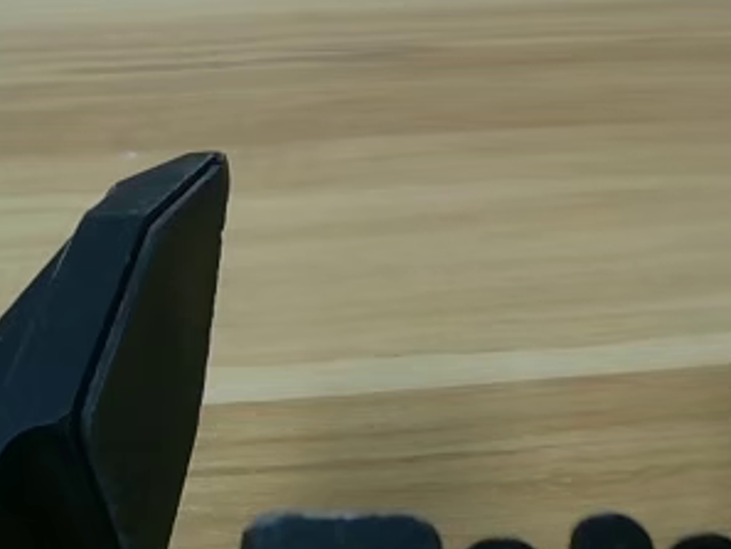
Pixel (454, 259) is less than 20 inches from camera, true?
a. No b. Yes
b
Pixel (57, 377) is less than 2 inches from camera, true?
a. Yes b. No
b
Pixel (119, 348) is less than 2.1 inches from camera, true?
a. No b. Yes
a
Pixel (62, 353) is less than 2 inches from camera, true?
a. Yes b. No
b
